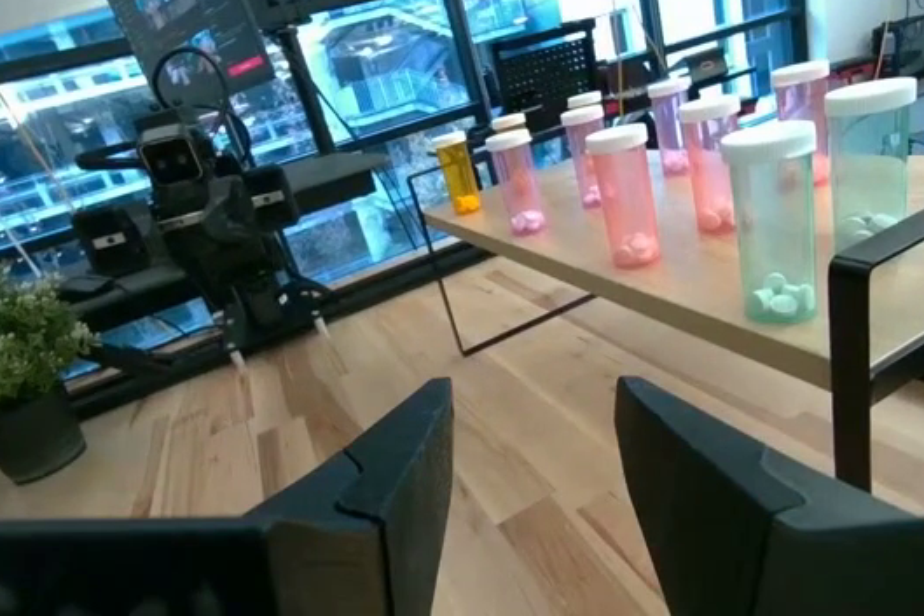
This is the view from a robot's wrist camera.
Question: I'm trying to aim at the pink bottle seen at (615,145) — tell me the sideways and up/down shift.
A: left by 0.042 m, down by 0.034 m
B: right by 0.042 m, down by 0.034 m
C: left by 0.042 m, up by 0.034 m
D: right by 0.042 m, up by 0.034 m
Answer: D

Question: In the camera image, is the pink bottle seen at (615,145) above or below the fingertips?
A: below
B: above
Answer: B

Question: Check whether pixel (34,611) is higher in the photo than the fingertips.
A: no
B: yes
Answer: A

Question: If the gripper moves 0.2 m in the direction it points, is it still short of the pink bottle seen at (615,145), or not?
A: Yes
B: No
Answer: B

